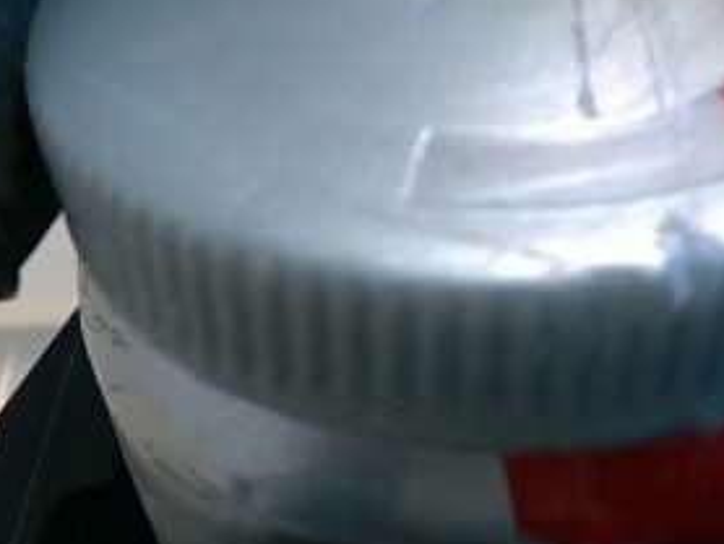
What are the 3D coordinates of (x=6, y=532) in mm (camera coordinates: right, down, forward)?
(-28, 20, 82)

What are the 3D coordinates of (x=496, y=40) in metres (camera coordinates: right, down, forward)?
(0.009, -0.015, 0.066)

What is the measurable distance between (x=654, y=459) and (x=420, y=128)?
0.025m

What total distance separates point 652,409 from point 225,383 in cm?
2.6

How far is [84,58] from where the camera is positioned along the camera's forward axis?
2.70 inches

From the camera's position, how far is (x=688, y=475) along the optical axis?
65mm

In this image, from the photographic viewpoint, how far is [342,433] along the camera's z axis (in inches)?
2.52

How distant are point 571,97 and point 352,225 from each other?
0.017m

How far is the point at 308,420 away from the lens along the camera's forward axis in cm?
6.4

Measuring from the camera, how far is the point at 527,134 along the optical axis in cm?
6.1

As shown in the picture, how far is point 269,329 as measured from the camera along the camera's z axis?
0.199ft

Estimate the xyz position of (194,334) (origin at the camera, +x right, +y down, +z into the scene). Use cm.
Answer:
(-1.0, 0.4, 6.4)

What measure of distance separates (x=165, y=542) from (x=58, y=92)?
3.6cm

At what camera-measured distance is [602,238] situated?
5.6 centimetres

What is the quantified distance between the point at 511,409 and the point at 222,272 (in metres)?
0.018

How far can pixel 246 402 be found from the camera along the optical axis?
0.066 m

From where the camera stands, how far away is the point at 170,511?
0.078 metres
